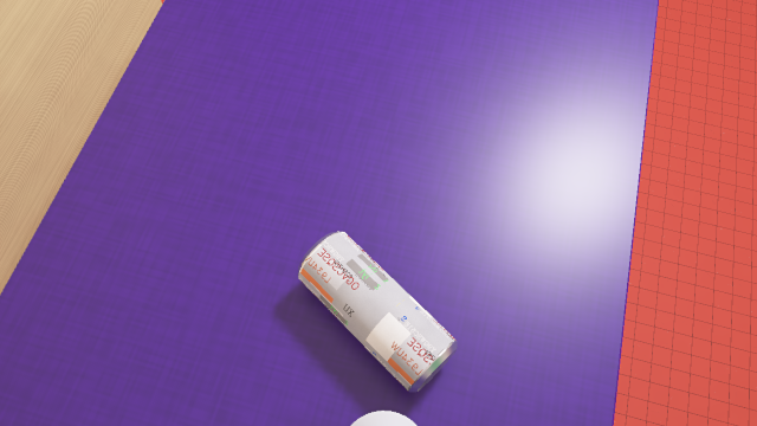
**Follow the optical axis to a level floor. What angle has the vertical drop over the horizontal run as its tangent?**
Roughly 65 degrees

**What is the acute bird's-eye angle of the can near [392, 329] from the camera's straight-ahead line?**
Roughly 46 degrees

